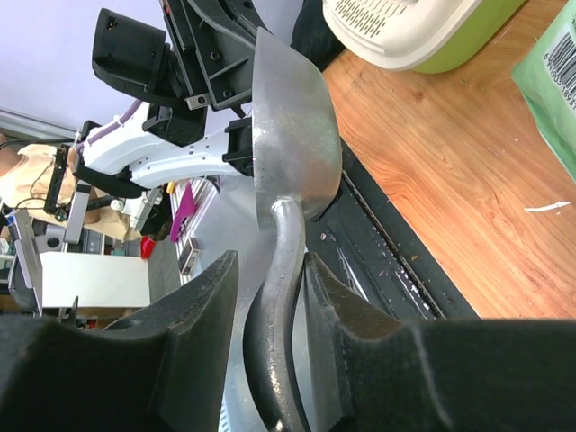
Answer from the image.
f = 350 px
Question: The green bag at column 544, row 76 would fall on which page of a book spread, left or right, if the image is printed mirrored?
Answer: Left

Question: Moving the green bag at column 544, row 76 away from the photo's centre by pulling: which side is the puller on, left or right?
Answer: Right

